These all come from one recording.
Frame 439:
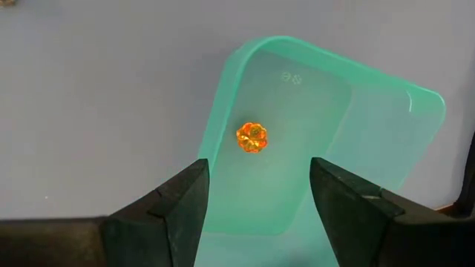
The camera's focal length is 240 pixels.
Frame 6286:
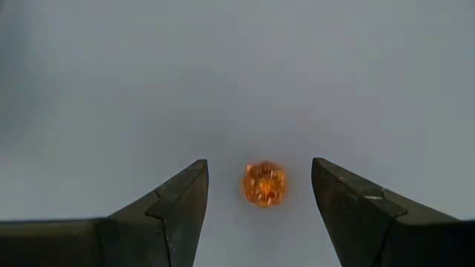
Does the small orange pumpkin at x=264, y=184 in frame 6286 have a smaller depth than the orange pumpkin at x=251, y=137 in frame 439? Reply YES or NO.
YES

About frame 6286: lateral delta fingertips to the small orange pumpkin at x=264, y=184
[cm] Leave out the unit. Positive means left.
-0.4

